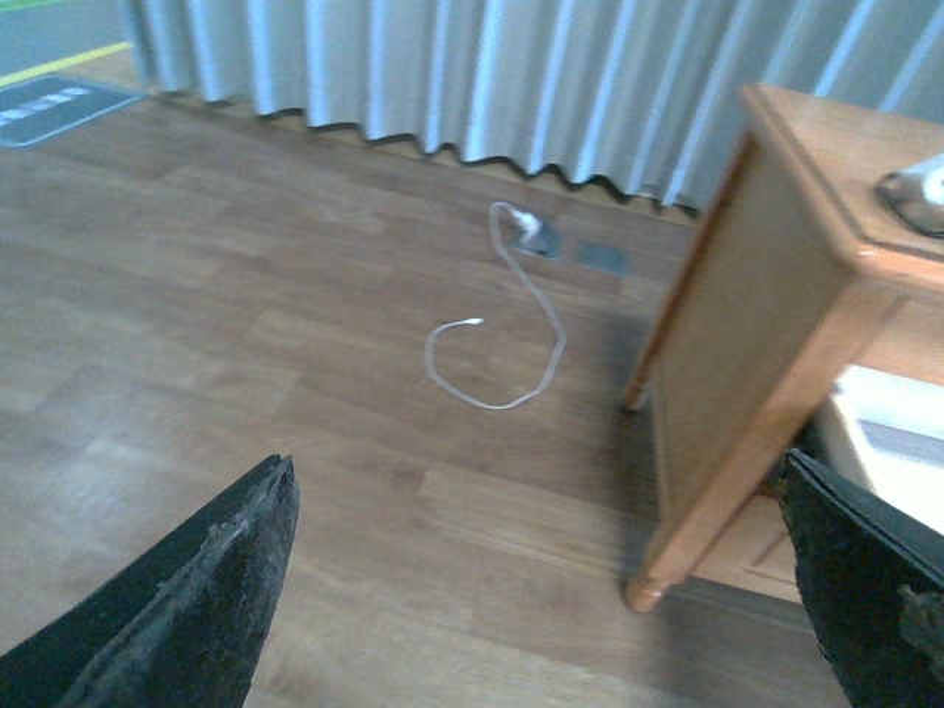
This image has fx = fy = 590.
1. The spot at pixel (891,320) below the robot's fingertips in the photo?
No.
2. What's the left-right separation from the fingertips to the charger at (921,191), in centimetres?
29 cm to the right.
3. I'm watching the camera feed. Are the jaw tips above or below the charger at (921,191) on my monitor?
Below.
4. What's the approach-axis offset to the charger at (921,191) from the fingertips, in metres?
About 0.32 m.
